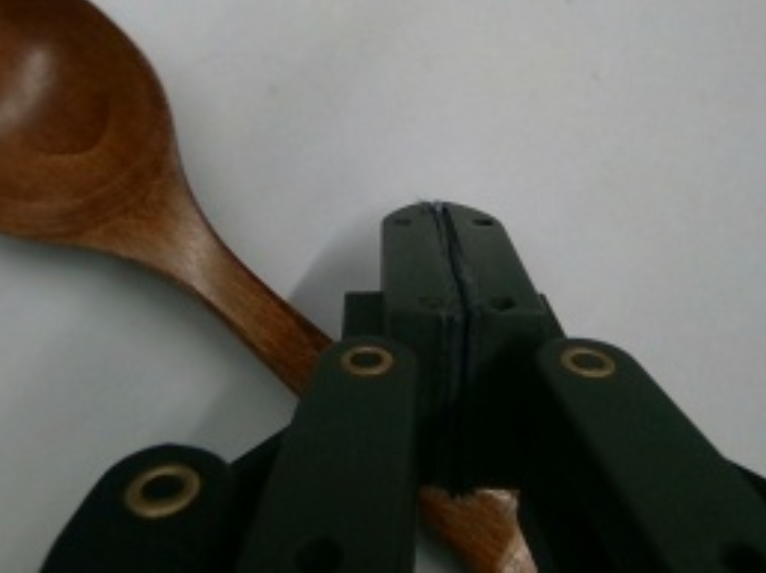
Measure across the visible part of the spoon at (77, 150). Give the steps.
Physical size ≈ 3.8 cm
Opposite edges: (32, 237), (132, 45)
Size in the image = √((132 − 32)² + (237 − 45)²) = 216 px
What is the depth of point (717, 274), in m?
0.128
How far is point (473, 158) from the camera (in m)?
0.131
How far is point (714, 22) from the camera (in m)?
0.157
